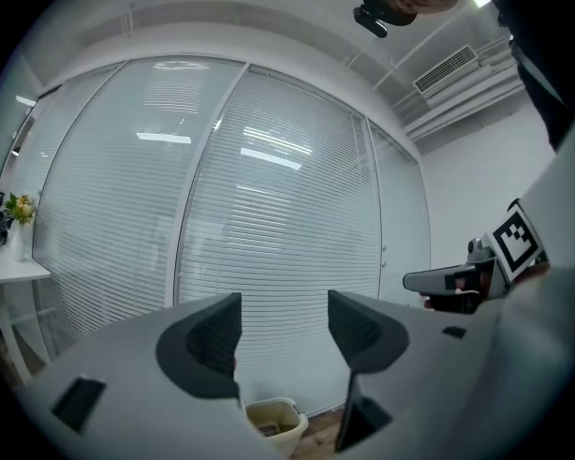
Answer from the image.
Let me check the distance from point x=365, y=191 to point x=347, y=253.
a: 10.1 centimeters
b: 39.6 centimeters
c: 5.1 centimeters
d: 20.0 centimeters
b
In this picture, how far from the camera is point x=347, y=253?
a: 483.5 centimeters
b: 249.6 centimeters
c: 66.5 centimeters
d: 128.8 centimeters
c
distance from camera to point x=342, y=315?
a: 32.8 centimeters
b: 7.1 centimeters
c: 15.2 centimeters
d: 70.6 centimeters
b
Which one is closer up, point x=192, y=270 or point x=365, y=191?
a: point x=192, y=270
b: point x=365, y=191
a
